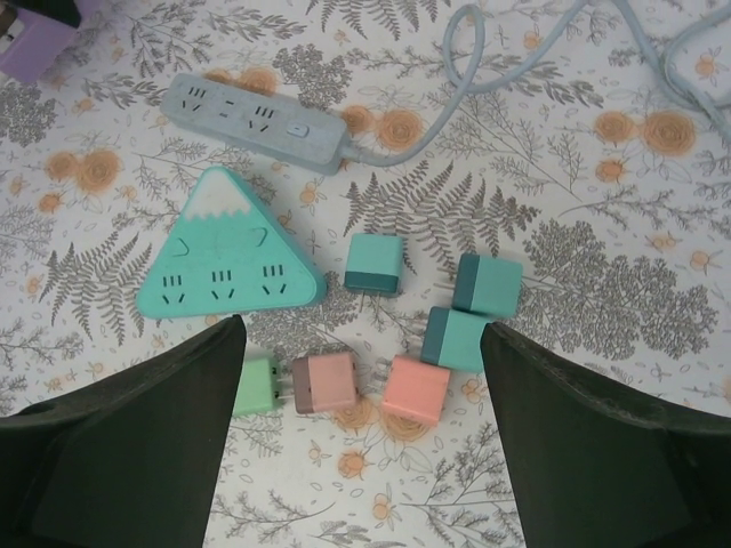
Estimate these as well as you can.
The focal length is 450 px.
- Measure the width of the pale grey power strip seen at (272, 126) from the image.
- 47 millimetres
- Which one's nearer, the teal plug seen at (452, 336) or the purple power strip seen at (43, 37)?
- The teal plug
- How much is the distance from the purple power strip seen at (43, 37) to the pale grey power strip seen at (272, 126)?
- 252 millimetres
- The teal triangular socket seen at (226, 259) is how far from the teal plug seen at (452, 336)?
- 182 millimetres
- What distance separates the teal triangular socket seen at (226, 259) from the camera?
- 350 millimetres
